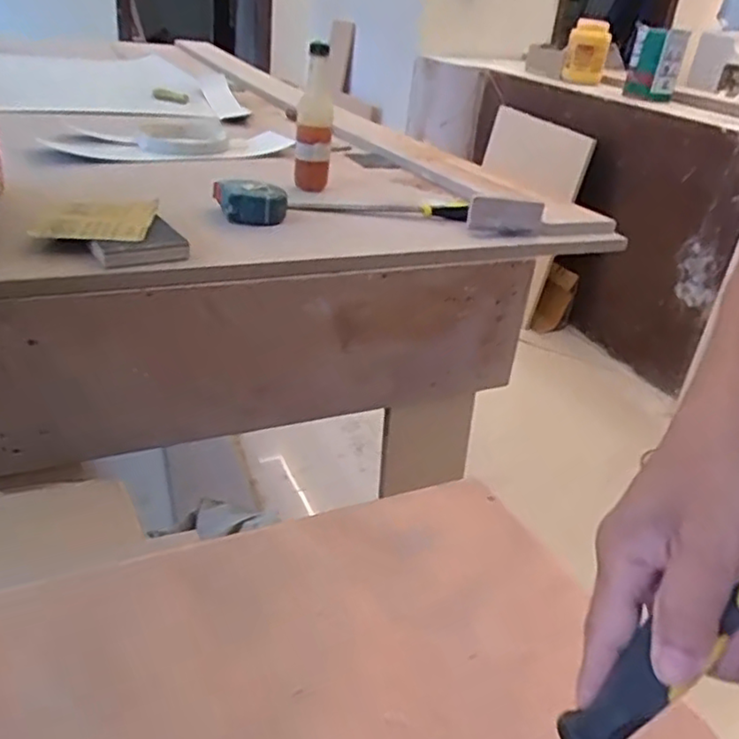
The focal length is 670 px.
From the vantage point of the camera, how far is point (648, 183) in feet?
6.921

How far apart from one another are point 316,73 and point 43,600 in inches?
31.83

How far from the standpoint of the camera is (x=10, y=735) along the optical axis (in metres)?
0.413

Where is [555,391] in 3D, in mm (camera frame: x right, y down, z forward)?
(649, 75, 2340)

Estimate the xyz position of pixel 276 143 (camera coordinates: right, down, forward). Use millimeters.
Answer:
(-189, -458, 1361)

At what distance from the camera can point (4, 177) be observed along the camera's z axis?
33.62 inches

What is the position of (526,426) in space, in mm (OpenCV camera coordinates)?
(536, 195, 2292)

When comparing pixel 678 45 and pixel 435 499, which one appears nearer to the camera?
pixel 435 499

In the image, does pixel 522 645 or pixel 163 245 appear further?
pixel 163 245

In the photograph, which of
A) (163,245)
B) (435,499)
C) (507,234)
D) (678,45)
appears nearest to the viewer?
(435,499)

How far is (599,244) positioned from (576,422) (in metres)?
1.409

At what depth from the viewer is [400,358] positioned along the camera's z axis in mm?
933

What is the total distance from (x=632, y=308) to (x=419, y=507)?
6.440 ft

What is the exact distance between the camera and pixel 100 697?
443 millimetres

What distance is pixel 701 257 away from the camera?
2042mm

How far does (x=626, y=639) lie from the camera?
28.5 centimetres

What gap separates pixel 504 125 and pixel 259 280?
2237mm

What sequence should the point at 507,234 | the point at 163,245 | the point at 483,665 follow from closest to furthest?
1. the point at 483,665
2. the point at 163,245
3. the point at 507,234

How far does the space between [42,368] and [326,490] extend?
1184mm

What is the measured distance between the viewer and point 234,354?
2.580 ft

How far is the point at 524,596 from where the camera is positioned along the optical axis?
563 mm

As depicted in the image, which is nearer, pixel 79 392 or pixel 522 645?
pixel 522 645

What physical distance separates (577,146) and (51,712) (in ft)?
8.259
